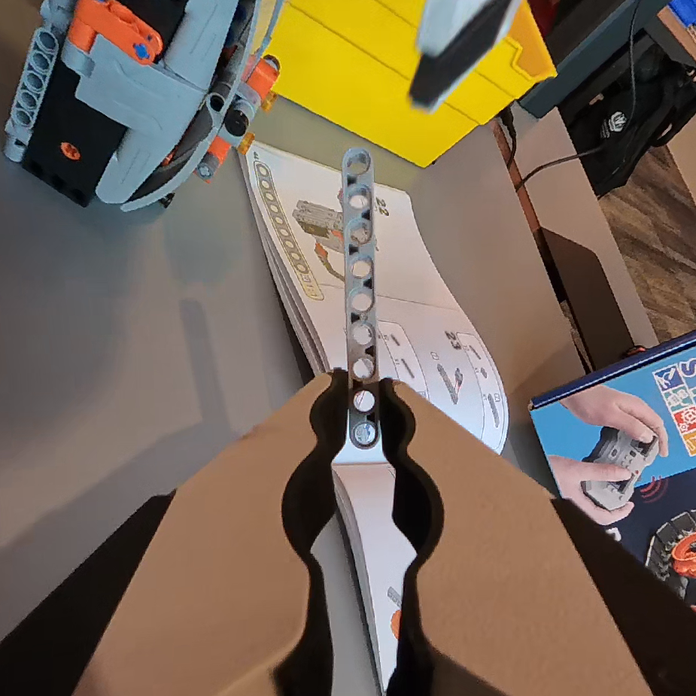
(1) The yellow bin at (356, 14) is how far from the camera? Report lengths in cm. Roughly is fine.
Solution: 33 centimetres
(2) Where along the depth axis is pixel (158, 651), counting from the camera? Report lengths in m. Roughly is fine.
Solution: 0.07 metres
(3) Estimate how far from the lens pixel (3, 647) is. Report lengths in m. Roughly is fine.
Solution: 0.07 metres
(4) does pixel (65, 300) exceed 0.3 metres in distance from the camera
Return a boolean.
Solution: False
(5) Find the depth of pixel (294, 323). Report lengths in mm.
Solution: 280 millimetres
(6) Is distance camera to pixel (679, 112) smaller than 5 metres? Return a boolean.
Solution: True
